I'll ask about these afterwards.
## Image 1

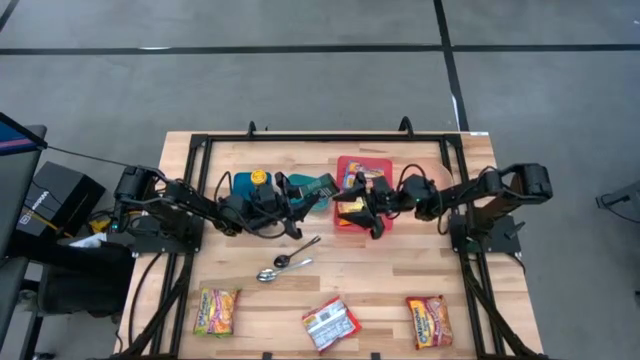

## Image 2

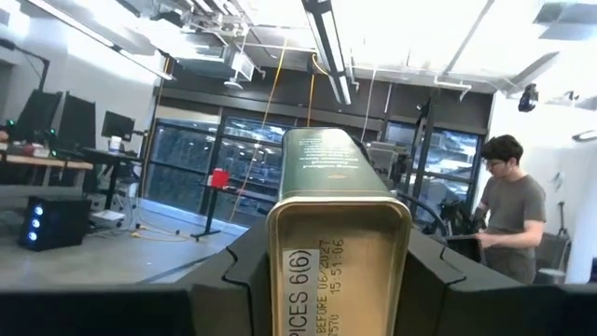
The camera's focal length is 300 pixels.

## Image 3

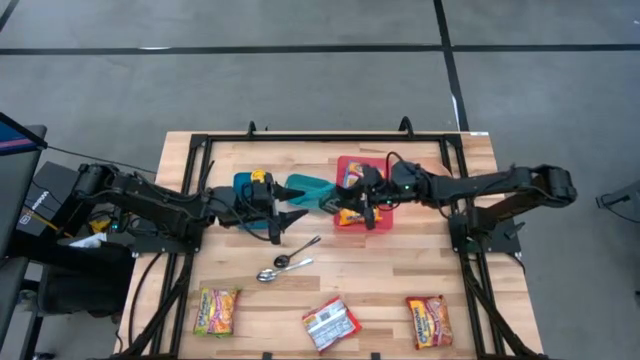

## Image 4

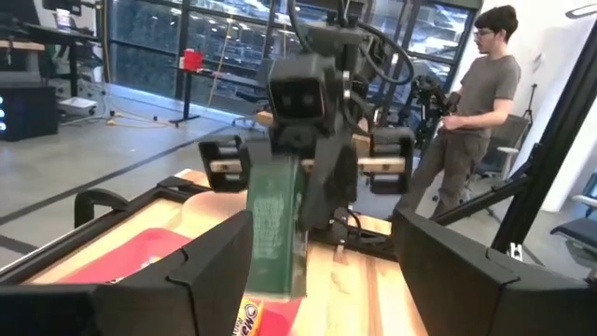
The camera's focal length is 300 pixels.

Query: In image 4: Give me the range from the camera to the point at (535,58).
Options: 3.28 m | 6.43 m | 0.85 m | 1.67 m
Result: 3.28 m
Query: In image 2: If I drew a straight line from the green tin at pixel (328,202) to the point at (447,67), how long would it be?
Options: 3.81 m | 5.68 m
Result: 3.81 m
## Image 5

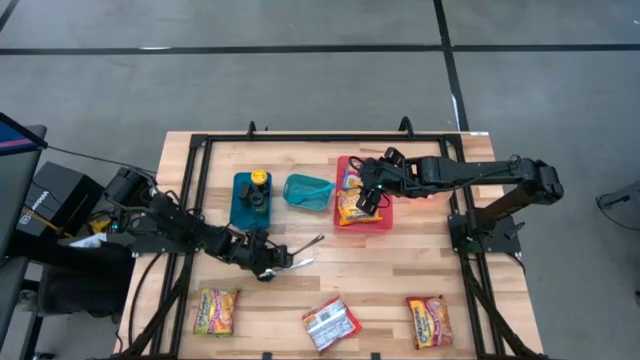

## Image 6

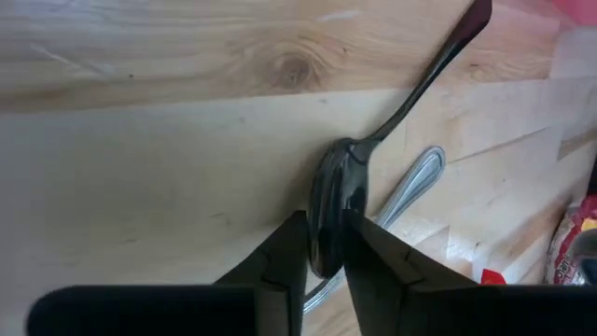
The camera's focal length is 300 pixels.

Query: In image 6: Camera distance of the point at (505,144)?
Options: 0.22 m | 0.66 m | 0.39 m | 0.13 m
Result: 0.22 m
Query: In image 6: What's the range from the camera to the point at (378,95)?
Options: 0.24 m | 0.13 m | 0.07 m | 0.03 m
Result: 0.13 m
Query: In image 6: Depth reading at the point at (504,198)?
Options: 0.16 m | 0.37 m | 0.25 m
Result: 0.25 m
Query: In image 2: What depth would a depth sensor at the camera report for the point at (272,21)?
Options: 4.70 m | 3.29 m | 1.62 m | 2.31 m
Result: 3.29 m
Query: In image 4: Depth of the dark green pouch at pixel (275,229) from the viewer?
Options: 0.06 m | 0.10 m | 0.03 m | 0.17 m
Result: 0.17 m
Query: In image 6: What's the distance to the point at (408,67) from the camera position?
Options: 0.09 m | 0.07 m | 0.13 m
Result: 0.13 m
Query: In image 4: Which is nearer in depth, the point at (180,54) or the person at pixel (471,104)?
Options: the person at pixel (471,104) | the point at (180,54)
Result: the person at pixel (471,104)
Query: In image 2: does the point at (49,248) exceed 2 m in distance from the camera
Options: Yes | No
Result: Yes
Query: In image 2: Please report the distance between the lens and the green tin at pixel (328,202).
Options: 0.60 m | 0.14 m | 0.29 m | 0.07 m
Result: 0.07 m
